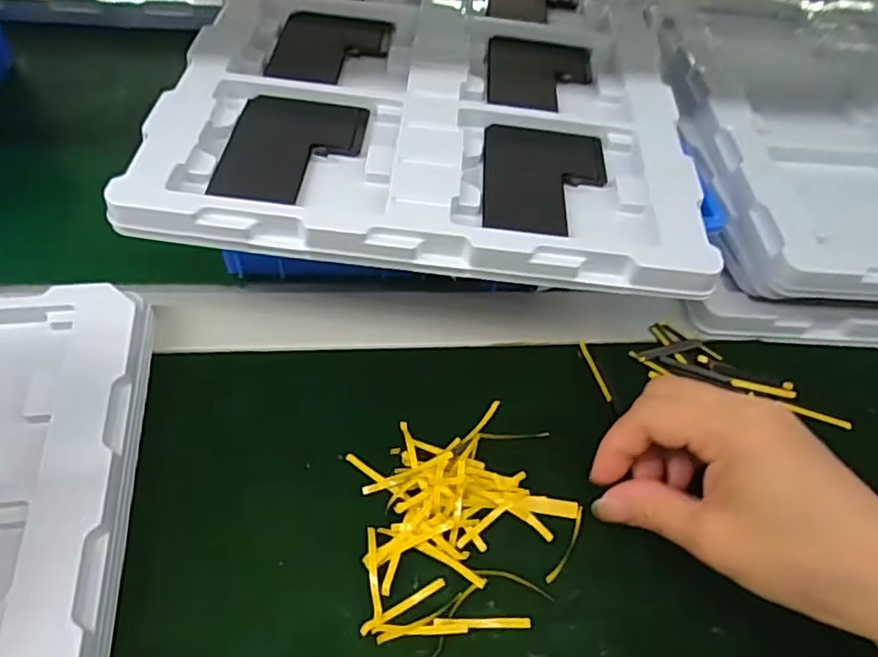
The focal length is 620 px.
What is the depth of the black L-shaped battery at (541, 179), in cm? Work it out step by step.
Opposite edges: (482, 180), (607, 180)
Physical size ≈ 6.5 cm
Apparent size = 607 − 482 = 125 px
Depth = focal length × physical size ÷ apparent size = 620 × 6.5 ÷ 125 = 32.2 cm
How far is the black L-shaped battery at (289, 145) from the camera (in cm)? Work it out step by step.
Opposite edges: (206, 193), (369, 113)
Physical size ≈ 9.3 cm
Apparent size = √((369 − 206)² + (193 − 113)²) = 182 px
Depth = focal length × physical size ÷ apparent size = 620 × 9.3 ÷ 182 = 31.7 cm
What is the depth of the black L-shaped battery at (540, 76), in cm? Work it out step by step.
Opposite edges: (487, 68), (591, 81)
Physical size ≈ 6.6 cm
Apparent size = √((591 − 487)² + (81 − 68)²) = 105 px
Depth = focal length × physical size ÷ apparent size = 620 × 6.6 ÷ 105 = 39.0 cm
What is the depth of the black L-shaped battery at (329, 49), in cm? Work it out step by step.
Opposite edges: (276, 43), (386, 56)
Physical size ≈ 6.9 cm
Apparent size = √((386 − 276)² + (56 − 43)²) = 111 px
Depth = focal length × physical size ÷ apparent size = 620 × 6.9 ÷ 111 = 38.5 cm
